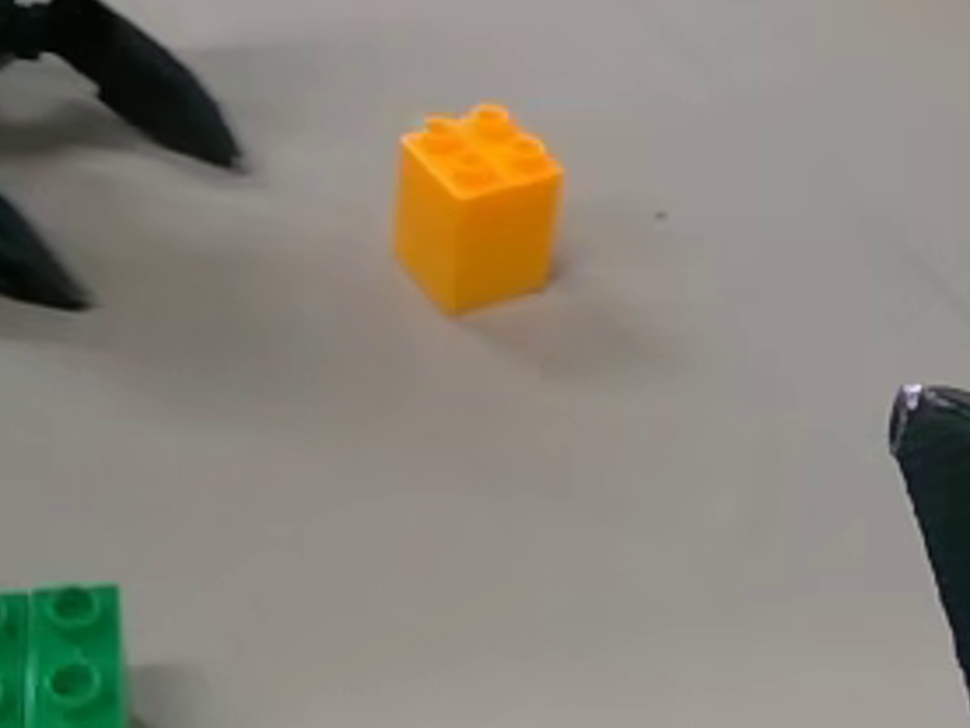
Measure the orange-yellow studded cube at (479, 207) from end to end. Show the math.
True size ≈ 5.1 cm
Edges: (479, 106), (479, 306)
Apparent size = 306 − 106 = 200 px
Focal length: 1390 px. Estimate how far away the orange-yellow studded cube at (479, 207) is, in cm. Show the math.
Depth = focal length × true size / apparent size = 1390 × 5.1 / 200 = 35.4 cm
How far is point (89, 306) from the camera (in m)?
0.347
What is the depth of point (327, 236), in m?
0.372
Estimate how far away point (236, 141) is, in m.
0.405
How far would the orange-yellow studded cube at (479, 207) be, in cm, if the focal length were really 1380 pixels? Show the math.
Depth = focal length × true size / apparent size = 1380 × 5.1 / 200 = 35.2 cm
